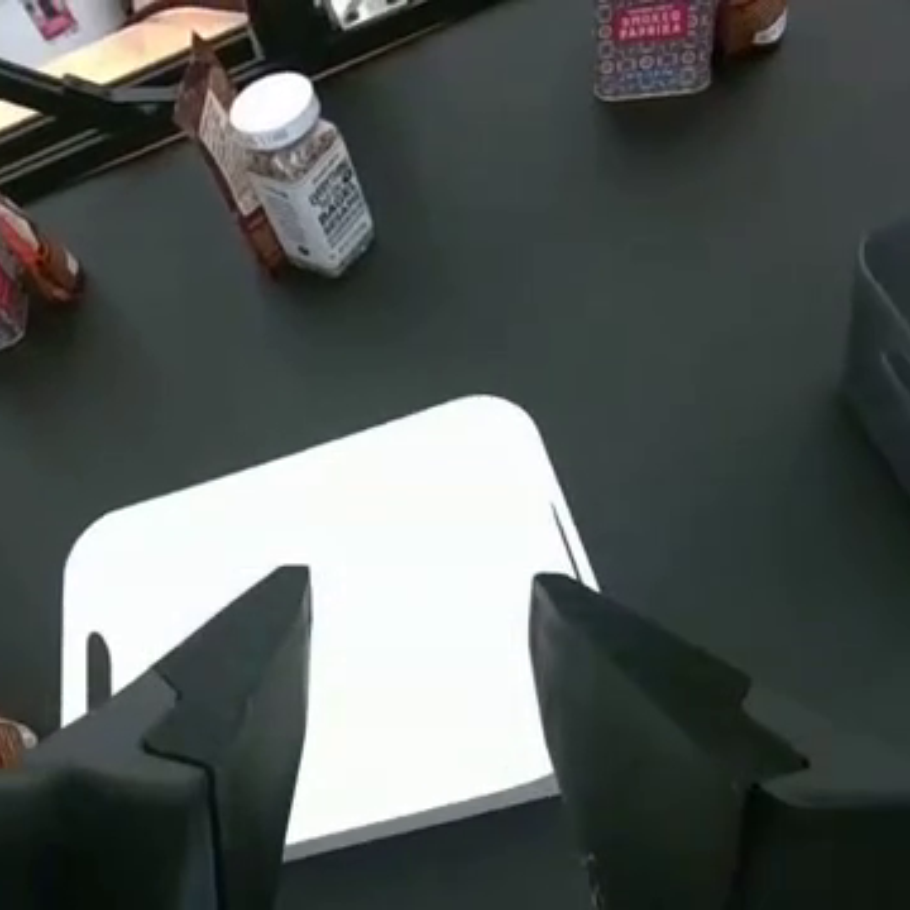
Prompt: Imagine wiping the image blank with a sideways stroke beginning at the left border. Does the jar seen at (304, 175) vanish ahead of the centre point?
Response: yes

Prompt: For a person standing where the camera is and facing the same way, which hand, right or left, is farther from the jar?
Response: right

